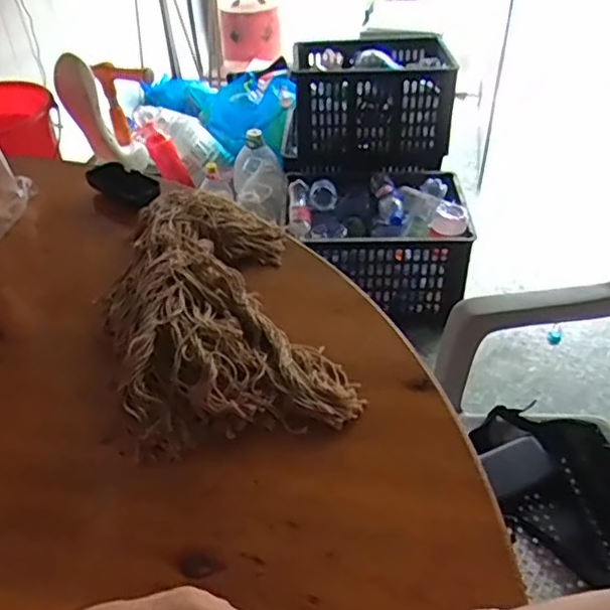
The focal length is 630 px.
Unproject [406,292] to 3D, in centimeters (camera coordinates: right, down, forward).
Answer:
(27.3, -3.4, 170.6)

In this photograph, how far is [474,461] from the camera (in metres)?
0.506

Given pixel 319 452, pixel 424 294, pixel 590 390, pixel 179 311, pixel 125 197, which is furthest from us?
pixel 424 294

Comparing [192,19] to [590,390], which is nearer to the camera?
[590,390]

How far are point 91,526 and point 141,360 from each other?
141 mm

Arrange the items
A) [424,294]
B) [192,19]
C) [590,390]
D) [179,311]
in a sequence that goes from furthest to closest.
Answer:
[192,19], [424,294], [590,390], [179,311]

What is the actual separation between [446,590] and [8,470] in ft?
1.181

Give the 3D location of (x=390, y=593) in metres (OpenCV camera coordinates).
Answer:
(0.059, 0.200, 0.438)

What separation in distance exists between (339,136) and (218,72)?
1.181 m

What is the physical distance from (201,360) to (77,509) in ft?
0.499

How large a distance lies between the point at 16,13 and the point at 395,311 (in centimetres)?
136.4

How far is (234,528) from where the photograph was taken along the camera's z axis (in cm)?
47.3

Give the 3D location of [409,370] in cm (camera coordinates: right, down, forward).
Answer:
(9.8, 6.2, 59.6)

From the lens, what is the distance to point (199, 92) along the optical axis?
2.482 m

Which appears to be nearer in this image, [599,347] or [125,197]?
[125,197]

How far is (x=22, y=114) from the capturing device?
1.463 meters

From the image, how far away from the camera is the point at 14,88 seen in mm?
1490

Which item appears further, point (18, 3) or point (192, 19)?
point (192, 19)

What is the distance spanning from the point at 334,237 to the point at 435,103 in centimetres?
45.1

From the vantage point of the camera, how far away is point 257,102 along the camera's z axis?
2164 millimetres

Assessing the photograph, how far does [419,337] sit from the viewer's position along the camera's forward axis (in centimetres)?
184.2

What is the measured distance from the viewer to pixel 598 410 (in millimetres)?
1498

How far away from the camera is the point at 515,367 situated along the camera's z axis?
1.617 metres
